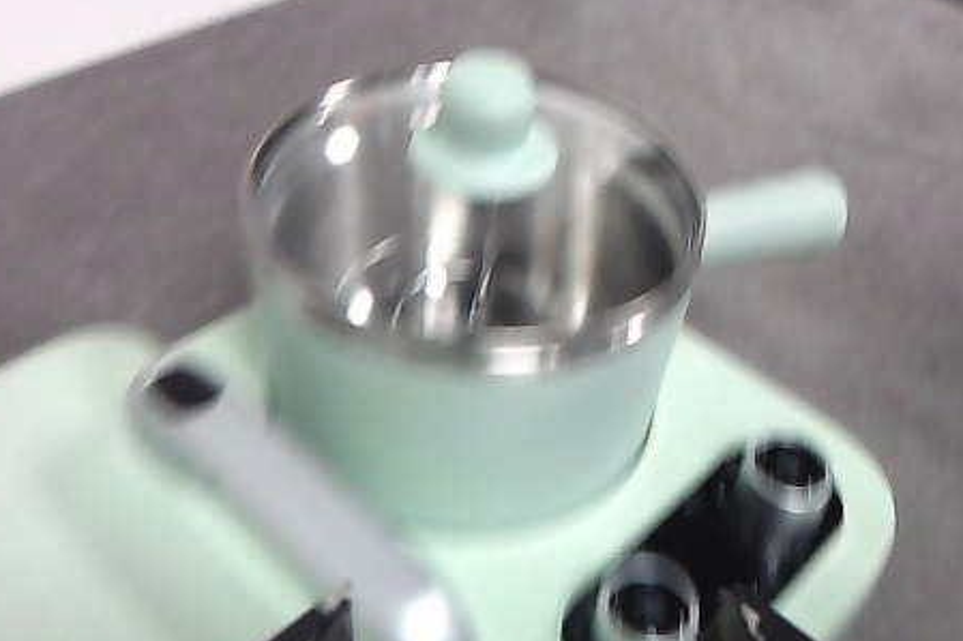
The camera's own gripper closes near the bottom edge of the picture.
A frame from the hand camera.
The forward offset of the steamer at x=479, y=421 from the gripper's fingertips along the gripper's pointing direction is 17.0 centimetres.
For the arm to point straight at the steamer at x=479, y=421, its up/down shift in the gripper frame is 4.2 centimetres down.
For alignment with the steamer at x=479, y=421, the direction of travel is left.
